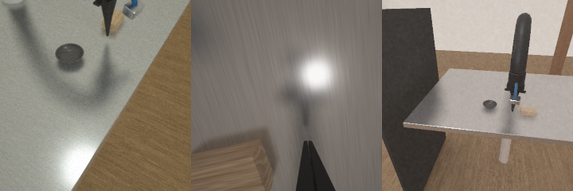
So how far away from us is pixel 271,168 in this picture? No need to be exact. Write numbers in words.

One hundred thirty-seven millimetres

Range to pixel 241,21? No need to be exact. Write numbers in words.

One hundred six millimetres

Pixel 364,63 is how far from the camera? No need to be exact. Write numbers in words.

One hundred six millimetres

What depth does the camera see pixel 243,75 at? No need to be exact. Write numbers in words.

One hundred seventeen millimetres

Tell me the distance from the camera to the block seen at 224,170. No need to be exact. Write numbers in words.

One hundred twelve millimetres

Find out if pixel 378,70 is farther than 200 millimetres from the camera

No

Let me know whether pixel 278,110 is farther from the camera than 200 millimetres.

No

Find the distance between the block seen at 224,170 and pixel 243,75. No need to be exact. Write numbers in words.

Eighty millimetres

